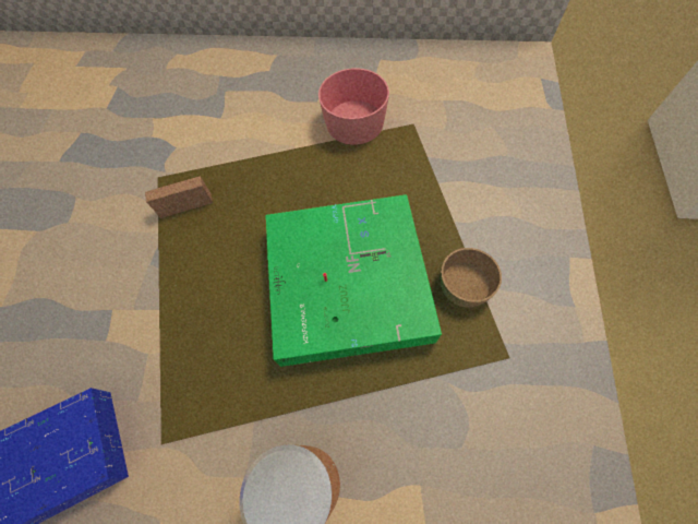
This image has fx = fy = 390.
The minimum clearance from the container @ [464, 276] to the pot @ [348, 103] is 227 millimeters.
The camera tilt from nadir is 26 degrees.
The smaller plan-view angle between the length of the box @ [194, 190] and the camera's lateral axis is 18 degrees.
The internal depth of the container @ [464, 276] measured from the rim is 30 millimeters.
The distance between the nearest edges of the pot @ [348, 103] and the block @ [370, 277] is 126 millimeters.
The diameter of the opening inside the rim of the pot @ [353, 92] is 99 millimeters.
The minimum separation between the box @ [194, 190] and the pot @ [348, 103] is 198 millimeters.
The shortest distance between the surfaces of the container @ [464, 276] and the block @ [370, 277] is 18 millimeters.
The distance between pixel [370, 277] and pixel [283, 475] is 226 millimeters.
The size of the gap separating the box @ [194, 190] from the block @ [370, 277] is 102 millimeters.
